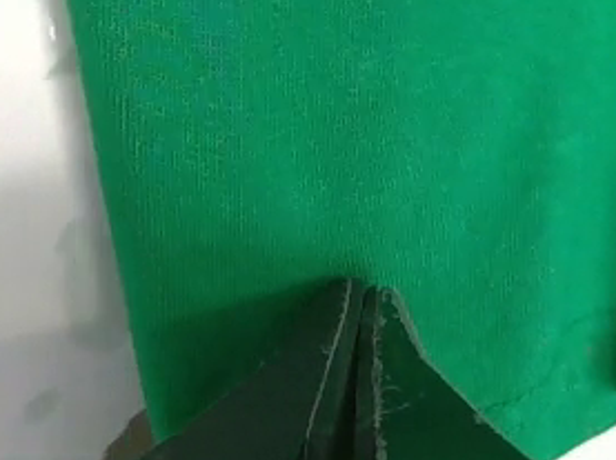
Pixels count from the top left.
Between point x=132, y=378 and point x=512, y=316, the one more in the foreground is point x=132, y=378.
The direct distance between point x=512, y=316 and point x=605, y=278 works out to 0.028 m.
Relative to the camera, point x=614, y=361 sits at a depth of 0.196 m.
The nearer to the camera, of point x=605, y=278 and point x=430, y=205, is point x=430, y=205.
The camera's distance to point x=592, y=218 comes out to 0.175 m.
Looking through the camera, point x=503, y=427 is about 0.186 m away.
